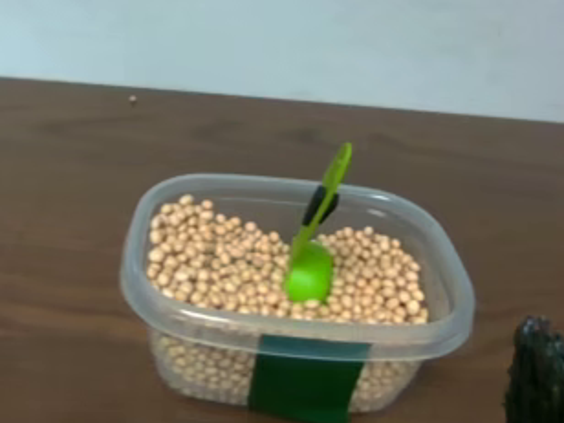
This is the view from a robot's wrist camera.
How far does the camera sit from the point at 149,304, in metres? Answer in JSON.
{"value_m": 0.243}
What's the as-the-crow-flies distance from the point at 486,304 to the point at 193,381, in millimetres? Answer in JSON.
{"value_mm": 201}
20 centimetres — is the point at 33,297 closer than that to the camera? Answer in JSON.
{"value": false}
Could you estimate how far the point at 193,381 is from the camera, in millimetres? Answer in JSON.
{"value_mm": 275}
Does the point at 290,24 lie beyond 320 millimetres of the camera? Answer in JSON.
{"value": true}
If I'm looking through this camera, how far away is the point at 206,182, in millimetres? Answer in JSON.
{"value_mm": 324}
